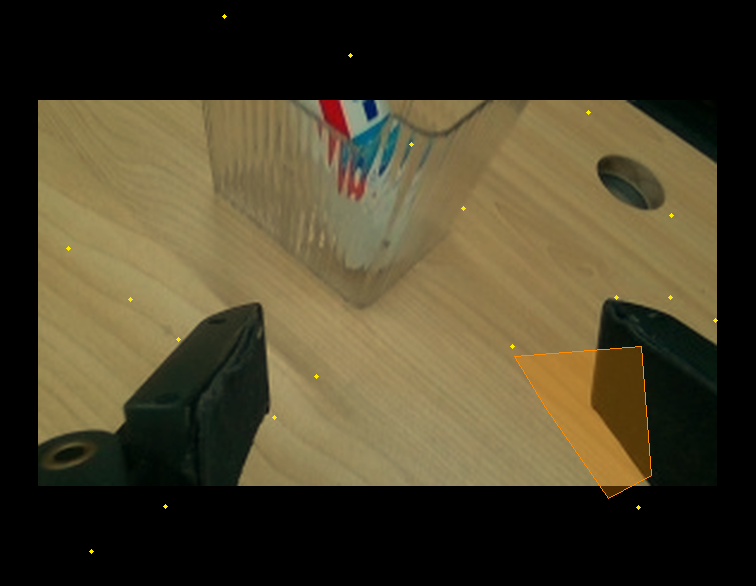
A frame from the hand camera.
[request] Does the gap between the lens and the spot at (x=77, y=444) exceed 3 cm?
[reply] Yes.
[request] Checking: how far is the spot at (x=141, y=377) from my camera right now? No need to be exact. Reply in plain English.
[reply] From the viewpoint of this photo, the spot at (x=141, y=377) is 20 cm away.
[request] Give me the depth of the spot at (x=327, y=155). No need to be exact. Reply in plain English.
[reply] The depth of the spot at (x=327, y=155) is 18 cm.
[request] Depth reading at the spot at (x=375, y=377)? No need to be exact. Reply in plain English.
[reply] Along the camera's viewing axis, the spot at (x=375, y=377) is 22 cm out.
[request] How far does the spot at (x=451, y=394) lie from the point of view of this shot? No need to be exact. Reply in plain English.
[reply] Seen from the camera, the spot at (x=451, y=394) lies at a depth of 22 cm.
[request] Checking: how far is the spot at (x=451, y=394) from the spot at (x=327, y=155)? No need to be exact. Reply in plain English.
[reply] In the real scene, the spot at (x=451, y=394) and the spot at (x=327, y=155) are separated by 11 cm, point to point.
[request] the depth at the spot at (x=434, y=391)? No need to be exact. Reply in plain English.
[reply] The estimated depth of the spot at (x=434, y=391) from the camera is 22 cm.
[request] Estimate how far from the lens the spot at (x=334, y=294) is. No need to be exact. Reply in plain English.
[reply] Judging by eye, the spot at (x=334, y=294) is 24 cm from the camera.
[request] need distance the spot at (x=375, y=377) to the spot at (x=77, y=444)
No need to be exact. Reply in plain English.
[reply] Measured in 3D, the distance from the spot at (x=375, y=377) to the spot at (x=77, y=444) is 16 cm.
